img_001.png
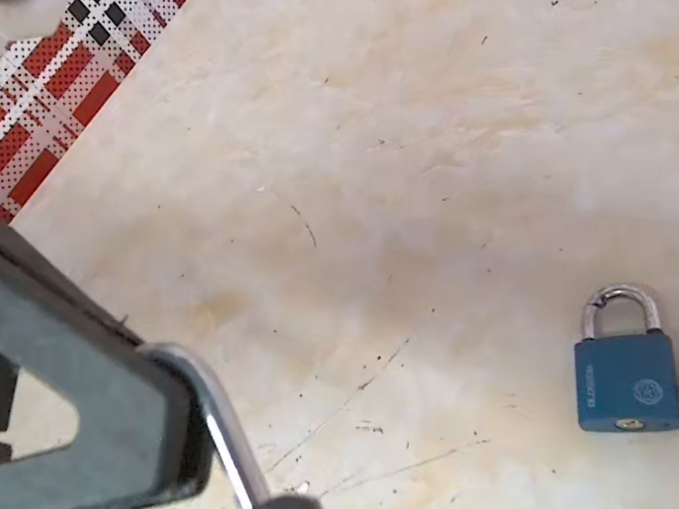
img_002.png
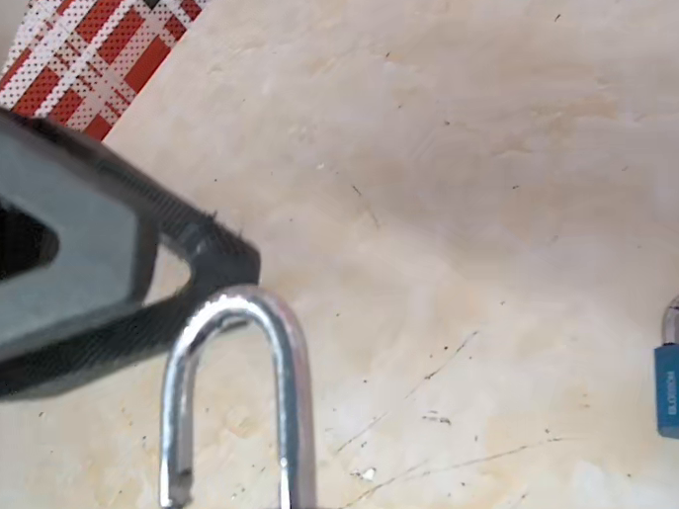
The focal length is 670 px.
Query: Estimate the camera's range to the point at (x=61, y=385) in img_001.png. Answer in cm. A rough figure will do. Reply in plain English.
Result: I'd estimate 10 centimetres.
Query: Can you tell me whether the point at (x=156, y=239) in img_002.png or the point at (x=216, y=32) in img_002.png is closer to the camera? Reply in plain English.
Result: The point at (x=156, y=239) in img_002.png is closer.
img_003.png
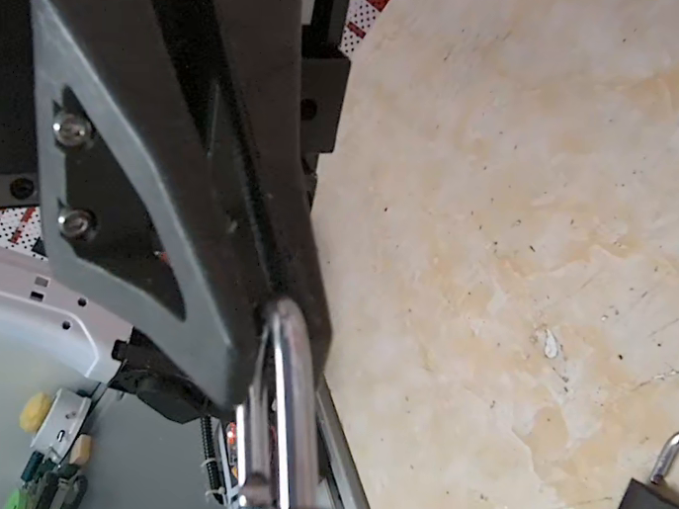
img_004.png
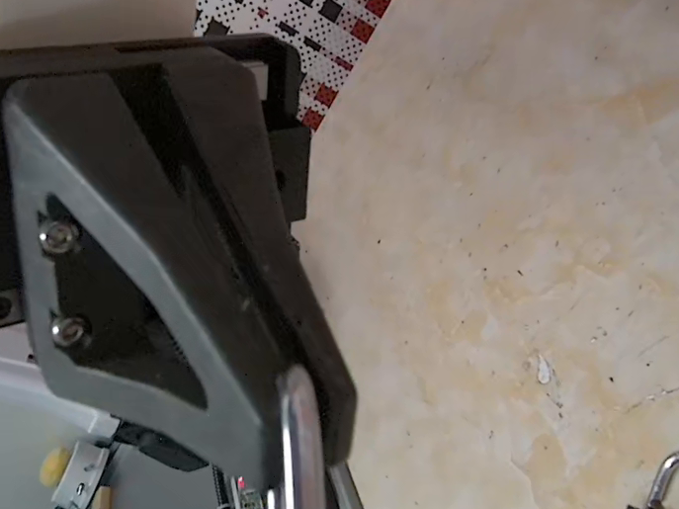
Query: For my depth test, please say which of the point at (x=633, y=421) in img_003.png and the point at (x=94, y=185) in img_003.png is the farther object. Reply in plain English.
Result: That would be the point at (x=633, y=421) in img_003.png.
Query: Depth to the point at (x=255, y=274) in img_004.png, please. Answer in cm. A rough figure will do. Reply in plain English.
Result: Its depth is about 11 centimetres.
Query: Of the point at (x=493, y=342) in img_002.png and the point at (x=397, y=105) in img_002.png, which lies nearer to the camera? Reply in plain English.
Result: The point at (x=493, y=342) in img_002.png is nearer the lens.
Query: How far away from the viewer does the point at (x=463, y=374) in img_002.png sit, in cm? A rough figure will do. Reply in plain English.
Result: I'd say 35 centimetres.
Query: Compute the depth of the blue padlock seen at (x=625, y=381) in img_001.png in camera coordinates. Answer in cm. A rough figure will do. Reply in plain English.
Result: That's 28 centimetres.
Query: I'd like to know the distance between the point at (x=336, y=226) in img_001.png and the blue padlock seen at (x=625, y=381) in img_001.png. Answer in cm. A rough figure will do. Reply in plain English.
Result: ~20 centimetres
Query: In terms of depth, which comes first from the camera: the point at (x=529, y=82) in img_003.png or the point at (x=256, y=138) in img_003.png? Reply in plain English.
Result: The point at (x=256, y=138) in img_003.png is nearer.
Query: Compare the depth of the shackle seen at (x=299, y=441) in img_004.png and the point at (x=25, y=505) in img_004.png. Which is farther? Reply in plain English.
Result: The point at (x=25, y=505) in img_004.png is the more distant one.
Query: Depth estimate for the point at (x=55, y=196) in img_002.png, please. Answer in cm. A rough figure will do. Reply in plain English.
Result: The point at (x=55, y=196) in img_002.png sits about 10 centimetres away.
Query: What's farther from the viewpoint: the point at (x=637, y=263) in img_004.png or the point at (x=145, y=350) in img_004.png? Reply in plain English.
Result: It would be the point at (x=637, y=263) in img_004.png.
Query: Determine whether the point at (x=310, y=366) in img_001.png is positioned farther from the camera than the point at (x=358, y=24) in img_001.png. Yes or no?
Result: No
